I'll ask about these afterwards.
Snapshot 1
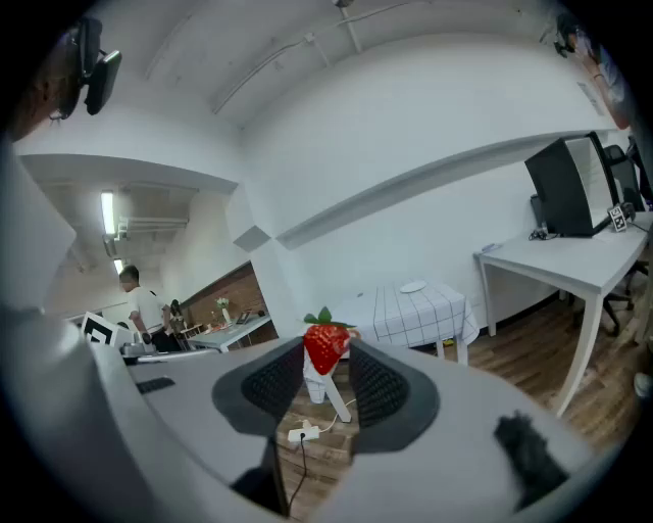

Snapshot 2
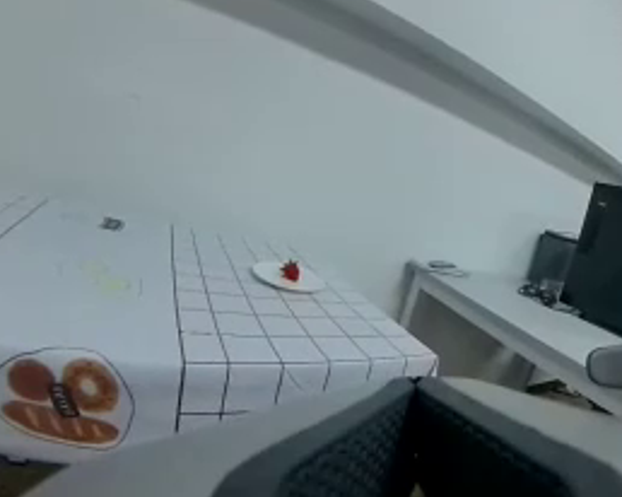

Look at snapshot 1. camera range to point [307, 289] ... 1.509 meters
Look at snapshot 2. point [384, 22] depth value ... 0.939 meters
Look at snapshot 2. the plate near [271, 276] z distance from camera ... 0.752 meters
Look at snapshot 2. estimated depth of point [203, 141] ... 0.975 meters
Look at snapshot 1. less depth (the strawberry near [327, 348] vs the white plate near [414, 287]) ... the strawberry
